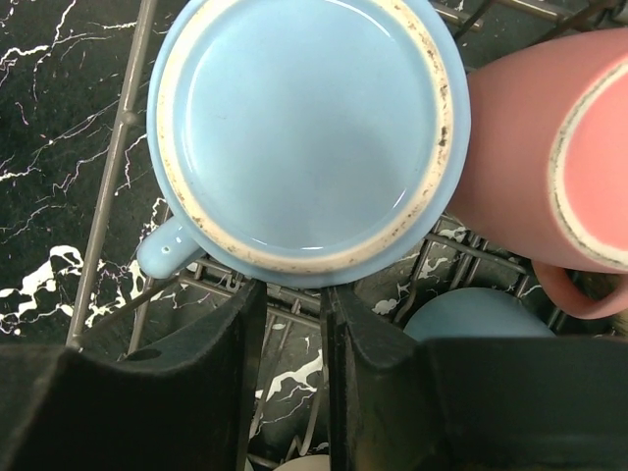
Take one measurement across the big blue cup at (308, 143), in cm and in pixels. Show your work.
Physical size ≈ 9.9 cm
Edge pixels: (148, 143), (466, 143)
Size in the image = 466 − 148 = 318 px
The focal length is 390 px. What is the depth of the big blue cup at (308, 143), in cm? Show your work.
Distance = focal length × physical size / size in the image = 390 × 9.9 / 318 = 12.1 cm
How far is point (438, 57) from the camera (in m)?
0.11
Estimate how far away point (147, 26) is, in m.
0.12
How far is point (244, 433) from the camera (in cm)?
9.4
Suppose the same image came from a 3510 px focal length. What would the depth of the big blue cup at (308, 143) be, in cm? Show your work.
Distance = focal length × physical size / size in the image = 3510 × 9.9 / 318 = 109.3 cm
